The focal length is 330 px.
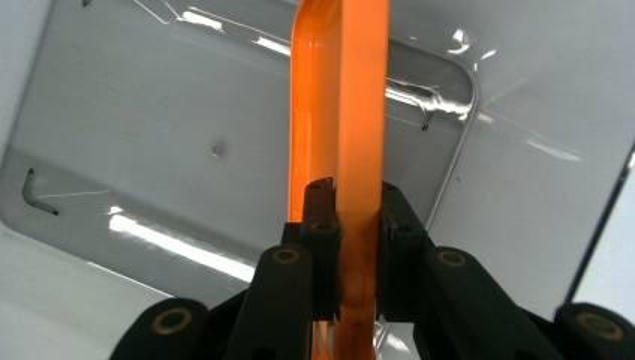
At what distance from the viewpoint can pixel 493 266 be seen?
0.530 ft

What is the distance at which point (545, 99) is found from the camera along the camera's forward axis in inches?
6.19

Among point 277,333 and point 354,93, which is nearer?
point 277,333

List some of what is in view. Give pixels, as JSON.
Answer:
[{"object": "orange lid", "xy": [340, 113]}]

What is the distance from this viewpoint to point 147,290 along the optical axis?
0.174 metres

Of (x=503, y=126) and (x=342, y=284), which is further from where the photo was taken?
(x=503, y=126)

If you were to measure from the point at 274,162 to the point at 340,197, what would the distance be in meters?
0.092

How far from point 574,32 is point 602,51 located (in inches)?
0.64

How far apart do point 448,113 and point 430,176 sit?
32 mm

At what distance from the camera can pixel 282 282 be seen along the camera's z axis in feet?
0.198

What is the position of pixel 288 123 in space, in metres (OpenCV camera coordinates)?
(-0.015, -0.028, 0.165)

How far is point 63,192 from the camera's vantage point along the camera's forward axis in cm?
17.5

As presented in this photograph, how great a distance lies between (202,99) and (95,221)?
8.8 centimetres

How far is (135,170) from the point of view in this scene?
172 mm

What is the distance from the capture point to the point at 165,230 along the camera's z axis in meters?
0.172

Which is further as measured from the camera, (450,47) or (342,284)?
(450,47)

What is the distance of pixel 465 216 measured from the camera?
0.162 meters

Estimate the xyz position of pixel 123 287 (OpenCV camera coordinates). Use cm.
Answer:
(-10.5, 5.8, 17.5)
